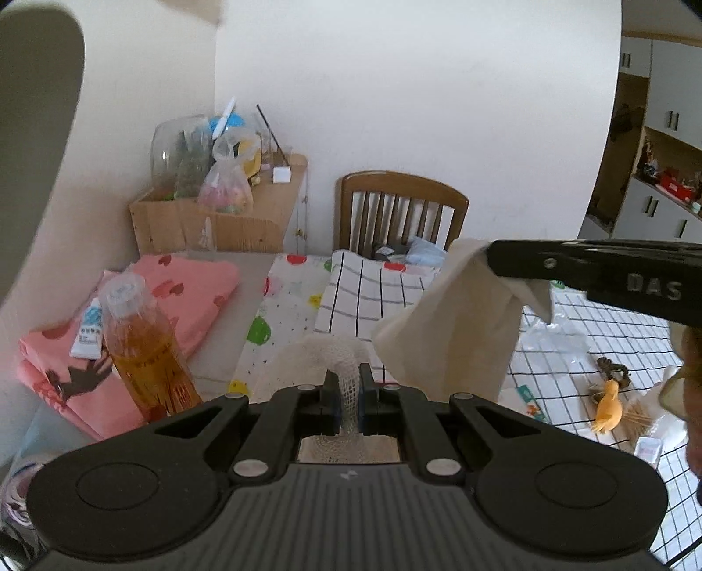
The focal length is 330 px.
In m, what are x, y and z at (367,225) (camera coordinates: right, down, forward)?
(0.073, -0.254, 1.242)

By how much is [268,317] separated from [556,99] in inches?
52.80

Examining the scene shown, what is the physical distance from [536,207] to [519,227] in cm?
12.7

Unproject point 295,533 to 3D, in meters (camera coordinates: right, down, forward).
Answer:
(-0.009, 0.039, 0.042)

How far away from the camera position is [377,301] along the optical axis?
1.758 feet

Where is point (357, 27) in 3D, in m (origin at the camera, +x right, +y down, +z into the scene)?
(0.032, -0.897, 0.851)

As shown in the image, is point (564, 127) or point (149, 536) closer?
point (149, 536)

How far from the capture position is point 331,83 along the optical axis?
0.974m

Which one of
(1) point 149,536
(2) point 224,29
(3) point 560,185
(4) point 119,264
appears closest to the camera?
(1) point 149,536

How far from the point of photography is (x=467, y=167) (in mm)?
1152

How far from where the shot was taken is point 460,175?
3.849 ft

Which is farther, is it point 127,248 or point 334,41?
point 334,41

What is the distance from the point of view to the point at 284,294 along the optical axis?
527 millimetres

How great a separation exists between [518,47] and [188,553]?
1.421 metres

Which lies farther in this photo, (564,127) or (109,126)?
(564,127)

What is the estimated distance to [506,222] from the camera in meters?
1.286

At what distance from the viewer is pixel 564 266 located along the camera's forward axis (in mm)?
122

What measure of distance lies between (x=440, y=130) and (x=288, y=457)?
1.239 meters

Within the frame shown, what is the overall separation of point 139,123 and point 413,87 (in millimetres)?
885

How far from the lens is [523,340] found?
1.608ft

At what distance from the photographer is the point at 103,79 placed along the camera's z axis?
390 mm

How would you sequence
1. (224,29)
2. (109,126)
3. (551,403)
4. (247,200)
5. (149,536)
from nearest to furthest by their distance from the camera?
(149,536), (551,403), (109,126), (247,200), (224,29)

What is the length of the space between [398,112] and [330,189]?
39.1 cm
